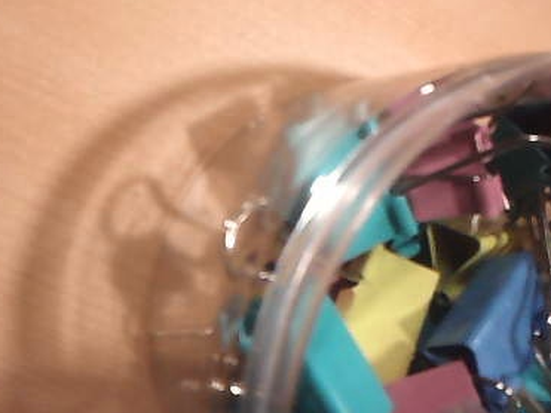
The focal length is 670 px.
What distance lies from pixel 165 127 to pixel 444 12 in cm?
6.9

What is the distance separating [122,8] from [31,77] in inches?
0.85

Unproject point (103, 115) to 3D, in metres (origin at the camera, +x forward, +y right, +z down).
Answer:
(0.126, -0.033, -0.017)

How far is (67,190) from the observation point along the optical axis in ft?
0.412

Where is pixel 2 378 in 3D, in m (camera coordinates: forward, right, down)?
(0.125, -0.050, 0.031)

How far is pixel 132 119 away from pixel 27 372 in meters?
0.051

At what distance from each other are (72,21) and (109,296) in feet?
0.173

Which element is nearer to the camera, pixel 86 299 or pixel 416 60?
pixel 86 299

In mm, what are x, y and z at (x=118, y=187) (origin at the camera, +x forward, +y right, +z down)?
(129, -30, -4)

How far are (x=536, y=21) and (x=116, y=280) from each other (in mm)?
113

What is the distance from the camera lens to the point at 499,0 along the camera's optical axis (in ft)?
0.510

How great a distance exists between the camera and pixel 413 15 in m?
0.148

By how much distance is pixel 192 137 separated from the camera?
0.436 ft

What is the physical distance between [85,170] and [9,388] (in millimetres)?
42

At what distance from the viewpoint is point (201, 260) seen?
0.136 m

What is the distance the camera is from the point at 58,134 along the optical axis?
0.406 ft

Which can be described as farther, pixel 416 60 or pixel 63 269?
pixel 416 60

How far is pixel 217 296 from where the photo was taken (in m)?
0.137

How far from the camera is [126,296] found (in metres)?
0.132

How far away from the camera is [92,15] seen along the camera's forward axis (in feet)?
0.405
